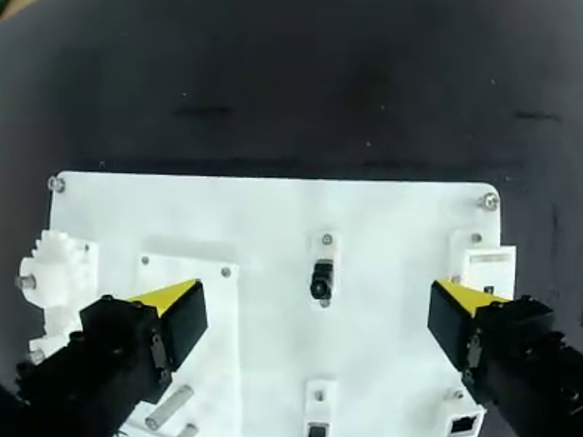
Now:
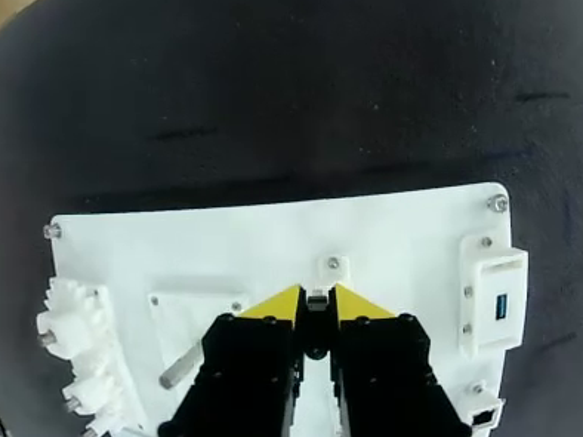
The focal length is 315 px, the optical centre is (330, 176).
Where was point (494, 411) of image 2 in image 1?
[475, 418]
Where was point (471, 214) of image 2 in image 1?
[463, 210]
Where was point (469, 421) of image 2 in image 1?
[448, 425]
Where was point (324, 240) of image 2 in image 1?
[320, 218]
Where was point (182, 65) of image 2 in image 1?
[212, 50]
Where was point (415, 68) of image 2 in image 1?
[420, 78]
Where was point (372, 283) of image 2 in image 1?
[362, 263]
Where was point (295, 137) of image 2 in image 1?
[305, 123]
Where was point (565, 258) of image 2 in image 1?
[554, 271]
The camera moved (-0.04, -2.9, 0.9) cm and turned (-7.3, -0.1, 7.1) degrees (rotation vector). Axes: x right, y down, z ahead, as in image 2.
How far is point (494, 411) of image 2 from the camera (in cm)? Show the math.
Same point in image 1: (475, 418)
Lens distortion: too large to triangulate
Depth ~ 12.0 cm
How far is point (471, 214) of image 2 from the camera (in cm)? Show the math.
Same point in image 1: (463, 210)
Lens distortion: too large to triangulate
Depth ~ 14.5 cm
